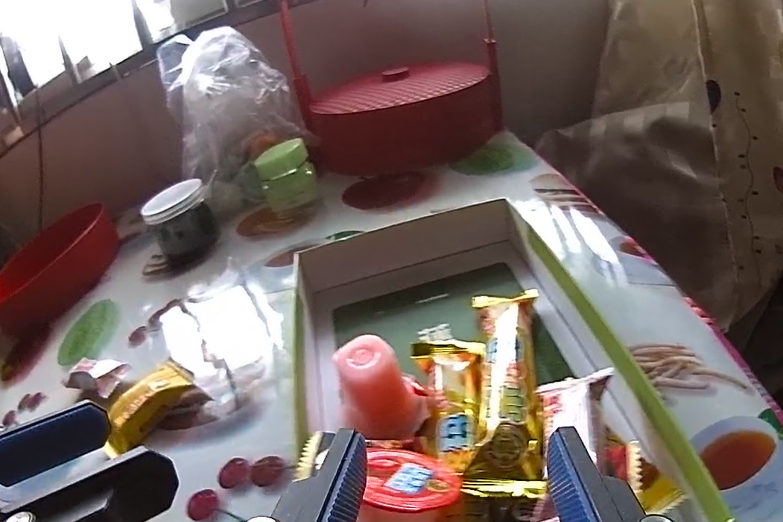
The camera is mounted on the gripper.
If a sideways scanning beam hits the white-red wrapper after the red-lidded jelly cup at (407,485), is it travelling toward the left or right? right
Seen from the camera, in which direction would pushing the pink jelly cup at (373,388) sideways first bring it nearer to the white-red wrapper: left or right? right
